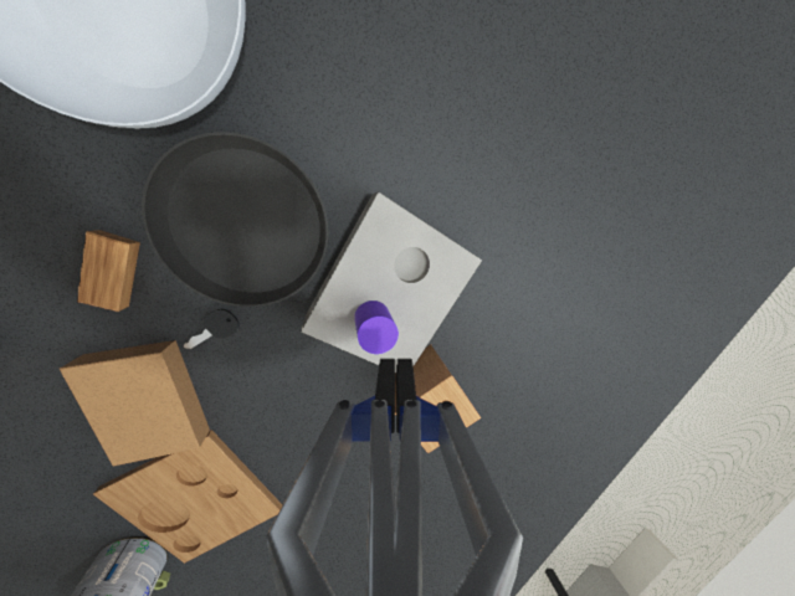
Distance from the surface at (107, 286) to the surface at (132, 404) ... 10 cm
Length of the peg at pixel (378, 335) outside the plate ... 4 cm
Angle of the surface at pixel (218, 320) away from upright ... 90 deg
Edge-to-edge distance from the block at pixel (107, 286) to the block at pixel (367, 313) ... 14 cm
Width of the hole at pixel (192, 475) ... 3 cm
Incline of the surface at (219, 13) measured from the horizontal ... 28 deg
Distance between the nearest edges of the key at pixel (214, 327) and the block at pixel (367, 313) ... 6 cm
